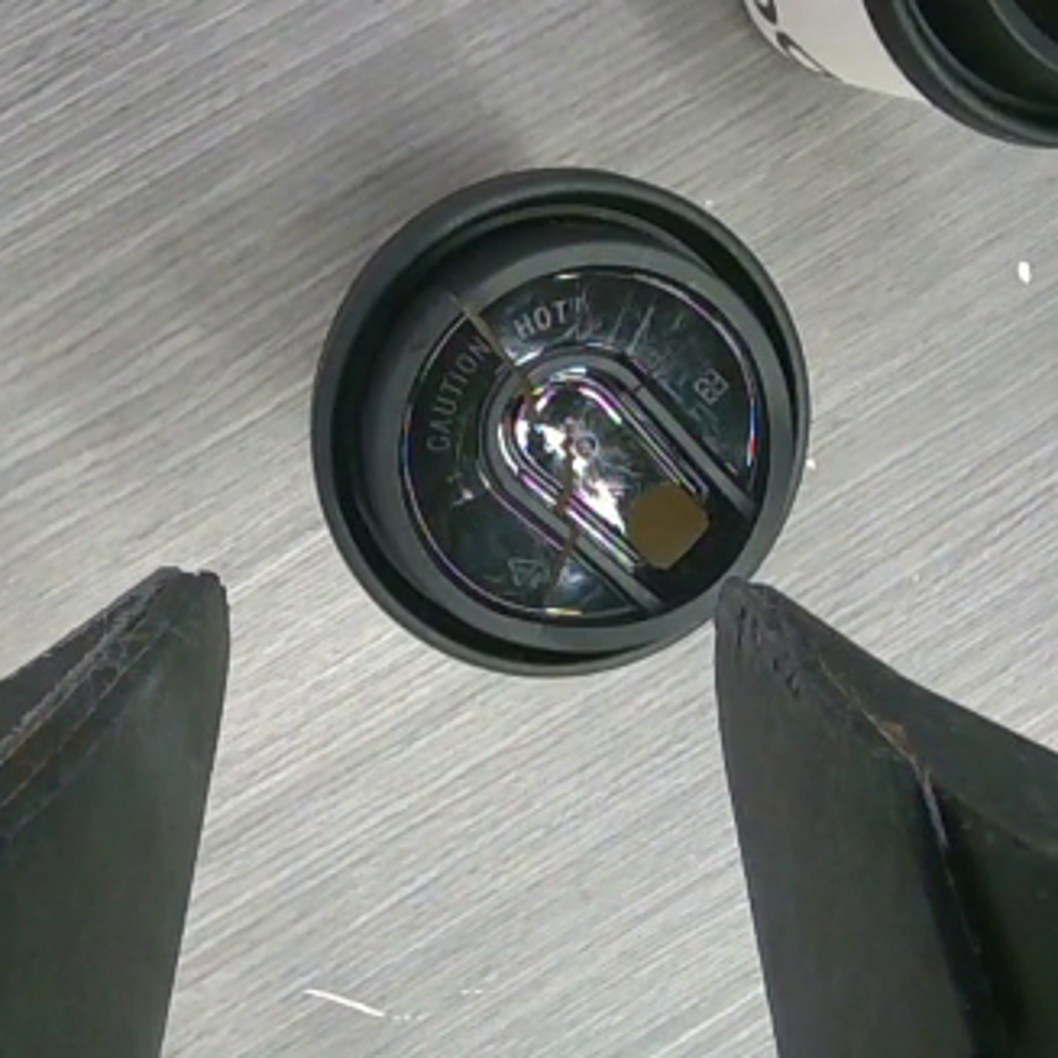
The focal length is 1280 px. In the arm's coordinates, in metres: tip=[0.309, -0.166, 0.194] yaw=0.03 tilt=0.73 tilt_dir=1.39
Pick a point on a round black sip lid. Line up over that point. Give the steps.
Round black sip lid: at (561, 399)
Going straight down, the gripper lands at: (404, 496)
Error right in the picture ≈ 0.026 m
Error up in the picture ≈ 0.015 m
Picture right, in the arm's axes = (cos(yaw), sin(yaw)) = (cos(0.03), sin(0.03)) = (1.000, 0.030)
Picture up, in the arm's axes = (-sin(yaw), cos(yaw)) = (-0.030, 1.000)
Move = error right × picture right + error up × picture up = 0.026 × (1.000, 0.030) + 0.015 × (-0.030, 1.000) = (0.026, 0.016) m
New position = tip + move = (0.309, -0.166) + (0.026, 0.016) = (0.335, -0.150) m
Length of the move = √(0.026² + 0.016²) = 0.031 m
Lined up before moving (within 0.02 m)? 0.031 ≥ 0.02, so no
